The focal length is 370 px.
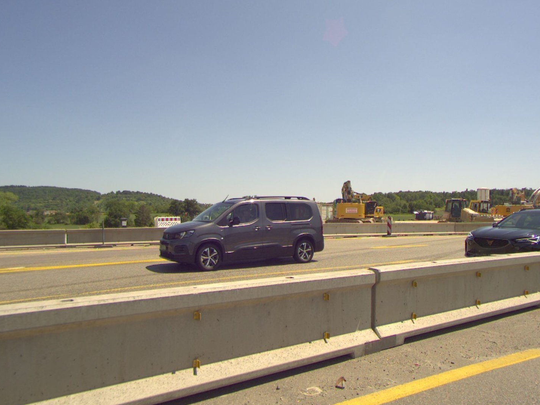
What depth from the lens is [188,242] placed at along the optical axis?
9027 millimetres

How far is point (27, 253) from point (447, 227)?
24682mm

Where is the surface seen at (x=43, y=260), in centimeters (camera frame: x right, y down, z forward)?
(-638, 156, 1014)

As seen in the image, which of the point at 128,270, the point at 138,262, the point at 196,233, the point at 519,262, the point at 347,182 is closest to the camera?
the point at 519,262

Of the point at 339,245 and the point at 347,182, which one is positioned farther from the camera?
the point at 347,182

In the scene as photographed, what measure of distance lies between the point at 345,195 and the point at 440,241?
25.2 m

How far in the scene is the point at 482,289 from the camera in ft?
17.3

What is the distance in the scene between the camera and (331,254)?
11.8 meters

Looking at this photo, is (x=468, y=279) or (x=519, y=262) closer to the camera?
(x=468, y=279)

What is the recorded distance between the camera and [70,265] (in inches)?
364

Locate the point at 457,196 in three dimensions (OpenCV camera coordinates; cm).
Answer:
(1648, -53, 3352)

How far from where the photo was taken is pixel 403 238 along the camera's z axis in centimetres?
1911

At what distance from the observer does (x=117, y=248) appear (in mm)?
13840

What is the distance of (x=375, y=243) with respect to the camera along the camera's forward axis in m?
16.1

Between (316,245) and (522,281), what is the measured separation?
18.8ft

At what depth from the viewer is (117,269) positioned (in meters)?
8.75

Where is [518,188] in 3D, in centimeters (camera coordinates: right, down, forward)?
(4125, -220, 6407)

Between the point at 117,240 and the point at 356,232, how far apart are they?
13.5m

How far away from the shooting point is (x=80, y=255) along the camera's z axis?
1103 cm

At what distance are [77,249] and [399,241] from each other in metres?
13.7

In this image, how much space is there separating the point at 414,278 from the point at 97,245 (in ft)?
47.2

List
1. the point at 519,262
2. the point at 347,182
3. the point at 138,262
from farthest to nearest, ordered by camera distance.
the point at 347,182, the point at 138,262, the point at 519,262

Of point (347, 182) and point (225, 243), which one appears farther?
point (347, 182)
